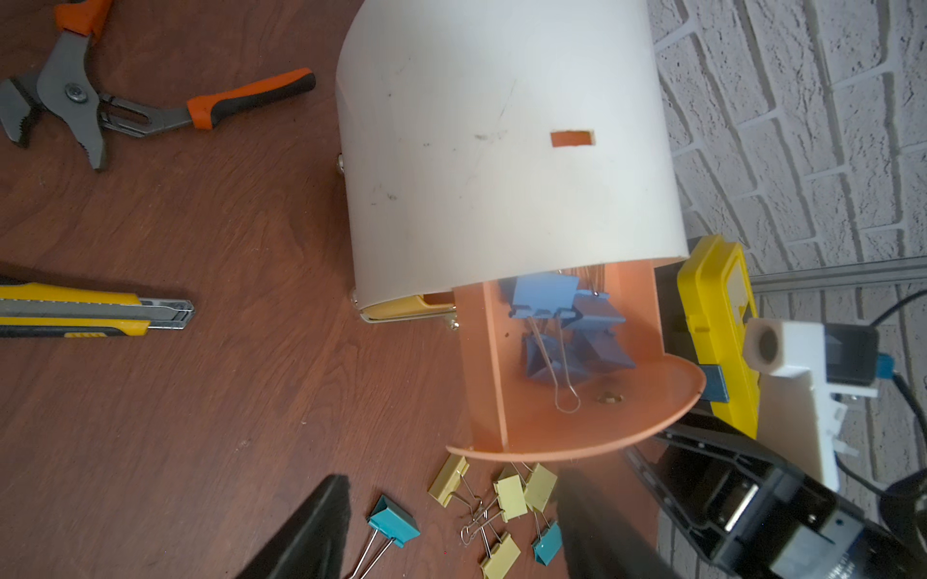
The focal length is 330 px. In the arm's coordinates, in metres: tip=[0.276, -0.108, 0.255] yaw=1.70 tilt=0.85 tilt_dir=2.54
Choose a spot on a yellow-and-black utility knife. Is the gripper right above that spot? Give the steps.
Yellow-and-black utility knife: at (107, 318)
Going straight down, the gripper lands at: (289, 387)
Gap right in the image: about -0.115 m
Gap up in the image: about 0.053 m
Image right, in the arm's axes = (cos(yaw), sin(yaw)) = (cos(1.70), sin(1.70)) = (-0.129, 0.992)
Image up, in the arm's axes = (-sin(yaw), cos(yaw)) = (-0.992, -0.129)
Move = gap right * image right + gap up * image up = -0.115 * (-0.129, 0.992) + 0.053 * (-0.992, -0.129) = (-0.038, -0.121) m
Goal = tip + move = (0.276, -0.108) + (-0.038, -0.121) = (0.238, -0.229) m
Distance to move = sqrt((-0.038)^2 + (-0.121)^2) = 0.127 m
Lined up (within 0.02 m)? 0.127 >= 0.02, so no
